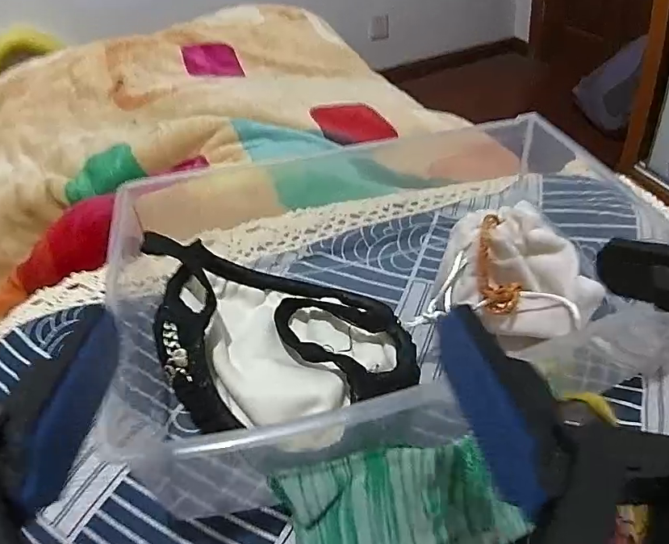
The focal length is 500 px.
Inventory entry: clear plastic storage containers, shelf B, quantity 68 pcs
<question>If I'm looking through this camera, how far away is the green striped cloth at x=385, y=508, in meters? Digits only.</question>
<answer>0.153</answer>
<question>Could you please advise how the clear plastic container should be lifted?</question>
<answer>Keep it level, supporting both sides.</answer>
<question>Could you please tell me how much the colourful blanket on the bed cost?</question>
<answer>Sorry, the photo can't tell me.</answer>
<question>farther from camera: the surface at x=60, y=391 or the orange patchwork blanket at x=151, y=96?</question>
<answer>orange patchwork blanket at x=151, y=96</answer>
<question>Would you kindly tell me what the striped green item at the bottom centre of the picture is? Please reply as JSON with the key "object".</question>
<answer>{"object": "cloth"}</answer>
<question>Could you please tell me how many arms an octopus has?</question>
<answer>An octopus has eight arms.</answer>
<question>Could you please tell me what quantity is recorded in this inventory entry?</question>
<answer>68 pcs</answer>
